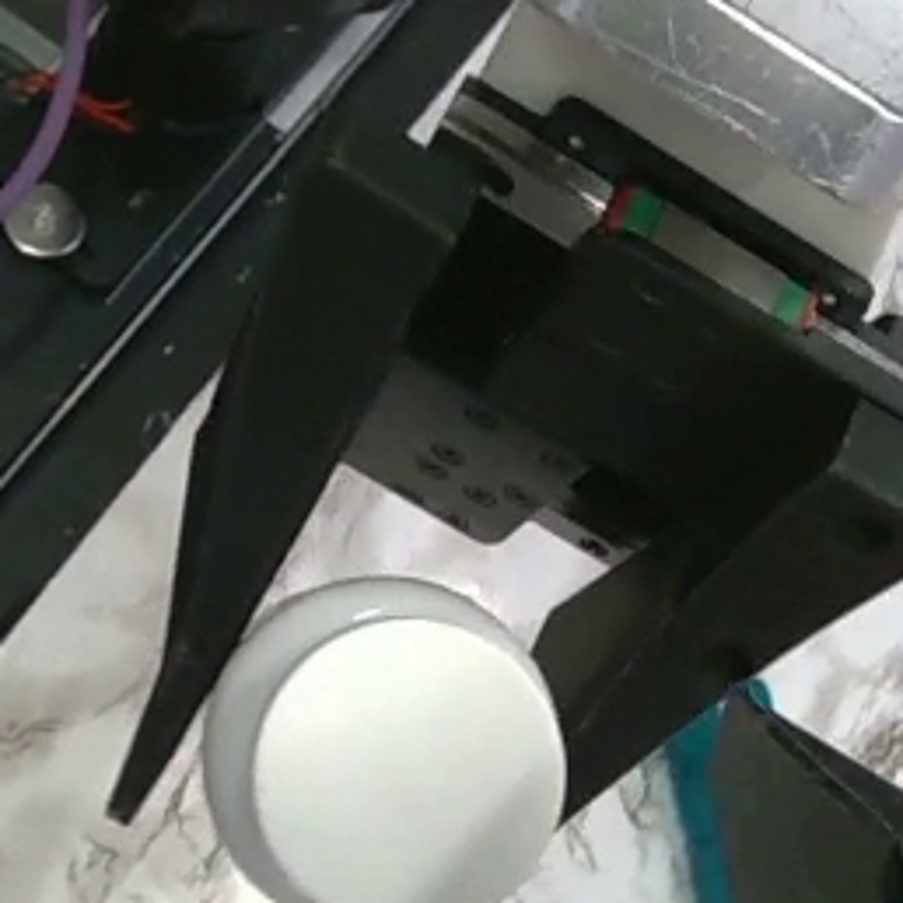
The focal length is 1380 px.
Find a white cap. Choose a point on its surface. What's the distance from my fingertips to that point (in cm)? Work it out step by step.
Where the fingertips would meet: at (324, 752), depth ≈ 14.9 cm
White cap: at (383, 754), depth ≈ 16.8 cm
Forward = object depth − fingertip depth = 16.8 − 14.9 = 1.9 cm
Right of the fingertips ≈ 0.6 cm
Down from the fingertips ≈ 0.3 cm
Total distance = √(forward² + right² + down²) = √(1.9² + 0.6² + 0.3²) = 2.0 cm
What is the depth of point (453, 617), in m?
0.174
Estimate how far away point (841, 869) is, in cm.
10.8
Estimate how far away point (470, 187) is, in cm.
17.1
